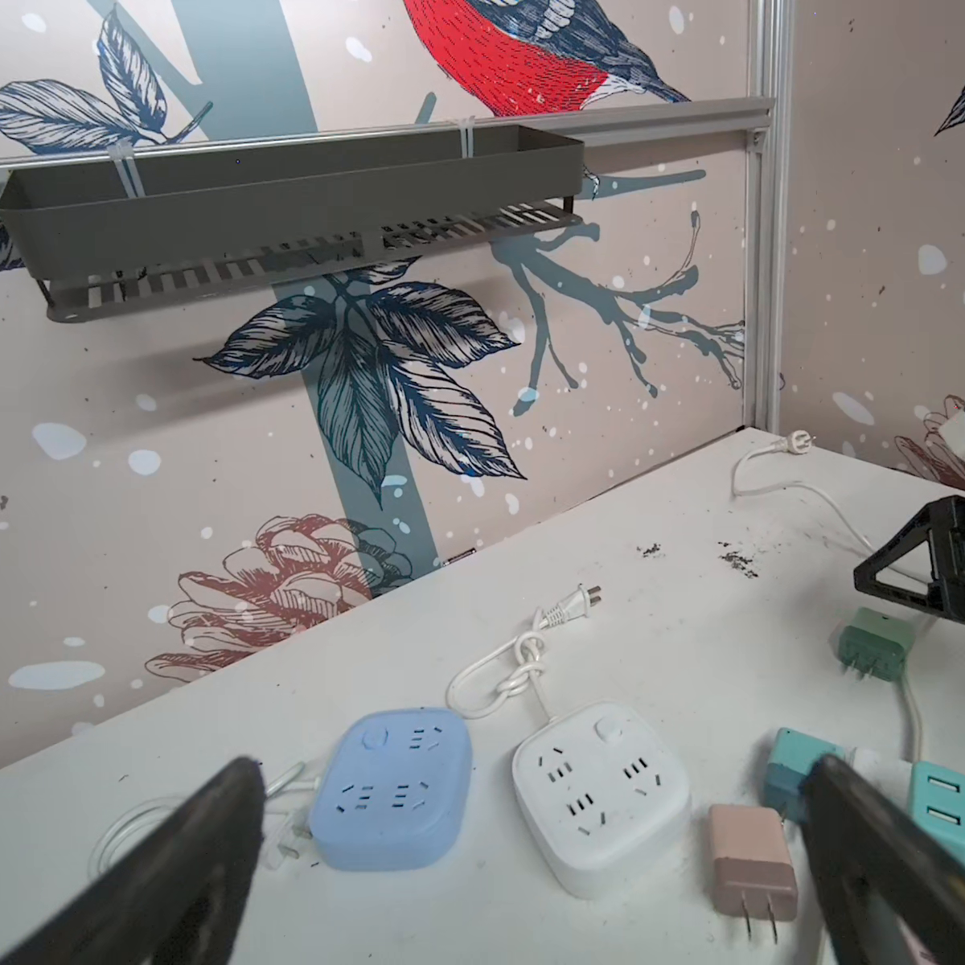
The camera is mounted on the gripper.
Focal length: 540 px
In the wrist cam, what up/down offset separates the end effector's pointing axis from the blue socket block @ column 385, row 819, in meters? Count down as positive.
0.251

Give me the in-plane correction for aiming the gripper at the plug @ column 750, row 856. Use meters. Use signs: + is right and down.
0.123, 0.222

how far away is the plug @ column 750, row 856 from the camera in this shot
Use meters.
0.297

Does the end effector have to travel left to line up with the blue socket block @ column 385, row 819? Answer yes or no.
Yes

